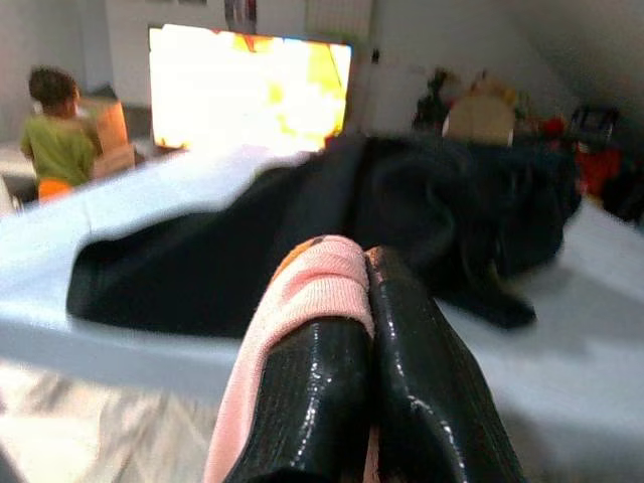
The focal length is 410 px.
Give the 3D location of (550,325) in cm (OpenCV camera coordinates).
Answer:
(16.3, 6.3, 28.8)

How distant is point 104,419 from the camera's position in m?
1.065

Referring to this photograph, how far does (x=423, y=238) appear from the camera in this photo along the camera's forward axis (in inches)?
10.23

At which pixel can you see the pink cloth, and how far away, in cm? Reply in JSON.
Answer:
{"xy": [301, 303], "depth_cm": 6.8}

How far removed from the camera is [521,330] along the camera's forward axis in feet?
0.911

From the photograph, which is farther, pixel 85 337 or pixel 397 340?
pixel 85 337

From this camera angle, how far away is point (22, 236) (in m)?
0.340

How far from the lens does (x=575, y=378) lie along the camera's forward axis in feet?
0.788

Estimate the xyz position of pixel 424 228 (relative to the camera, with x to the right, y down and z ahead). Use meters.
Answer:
(0.067, -0.005, 0.263)

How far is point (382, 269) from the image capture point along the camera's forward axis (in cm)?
8.2

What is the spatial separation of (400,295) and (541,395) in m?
0.202

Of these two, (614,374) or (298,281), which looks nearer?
(298,281)

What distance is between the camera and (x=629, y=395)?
0.231 metres

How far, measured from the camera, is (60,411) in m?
1.075

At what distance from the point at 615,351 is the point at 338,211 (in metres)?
0.208

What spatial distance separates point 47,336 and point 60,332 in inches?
0.39

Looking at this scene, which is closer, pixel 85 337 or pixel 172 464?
pixel 85 337

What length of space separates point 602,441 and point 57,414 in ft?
4.087
